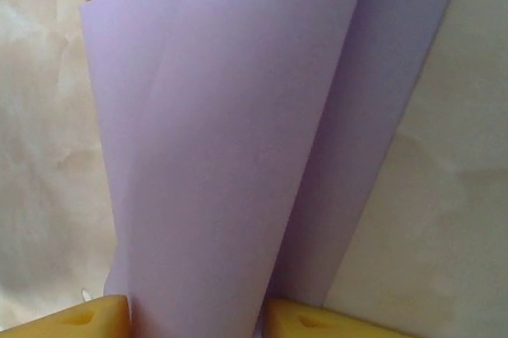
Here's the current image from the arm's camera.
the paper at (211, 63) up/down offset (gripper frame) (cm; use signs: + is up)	5
